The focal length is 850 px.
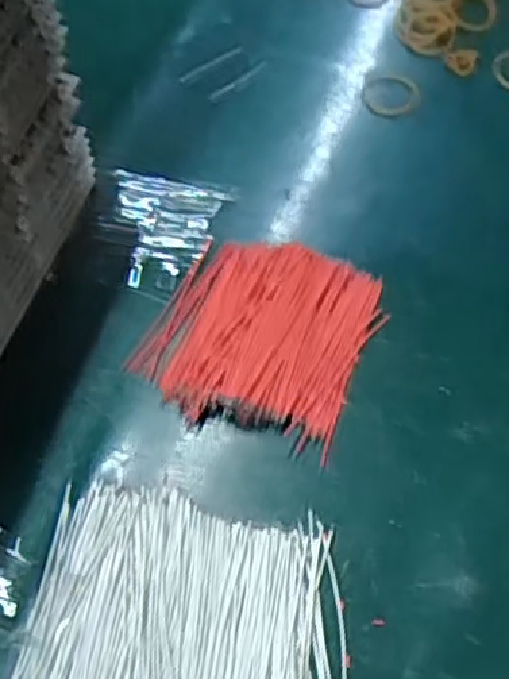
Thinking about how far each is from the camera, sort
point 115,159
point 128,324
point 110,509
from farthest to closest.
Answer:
point 115,159 → point 128,324 → point 110,509

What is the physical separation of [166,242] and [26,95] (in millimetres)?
91

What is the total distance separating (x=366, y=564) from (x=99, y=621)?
106mm

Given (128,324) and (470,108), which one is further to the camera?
(470,108)

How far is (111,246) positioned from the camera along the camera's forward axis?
42.0cm

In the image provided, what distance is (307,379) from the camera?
37.1cm

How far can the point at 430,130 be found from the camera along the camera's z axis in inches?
17.94

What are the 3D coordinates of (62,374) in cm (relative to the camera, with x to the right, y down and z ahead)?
(-8.6, 1.6, 38.8)

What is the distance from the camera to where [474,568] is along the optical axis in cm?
32.7

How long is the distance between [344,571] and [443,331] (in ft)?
0.404

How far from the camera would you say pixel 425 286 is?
15.82 inches

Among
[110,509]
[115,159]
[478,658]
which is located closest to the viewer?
[478,658]

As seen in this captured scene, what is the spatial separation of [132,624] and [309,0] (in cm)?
37.1

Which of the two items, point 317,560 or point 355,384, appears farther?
point 355,384

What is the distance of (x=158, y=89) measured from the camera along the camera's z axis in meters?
0.470

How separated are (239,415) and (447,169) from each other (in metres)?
0.177

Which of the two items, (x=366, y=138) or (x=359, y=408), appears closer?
(x=359, y=408)

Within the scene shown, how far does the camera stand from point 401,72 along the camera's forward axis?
1.561 feet

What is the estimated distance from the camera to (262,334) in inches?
14.87

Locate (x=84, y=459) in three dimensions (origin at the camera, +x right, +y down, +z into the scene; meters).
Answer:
(-0.072, 0.051, 0.363)

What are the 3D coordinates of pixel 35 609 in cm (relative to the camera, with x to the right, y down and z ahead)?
(-8.5, 10.5, 32.8)

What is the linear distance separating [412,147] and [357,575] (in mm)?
232

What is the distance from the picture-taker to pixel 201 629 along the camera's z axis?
31.5 centimetres
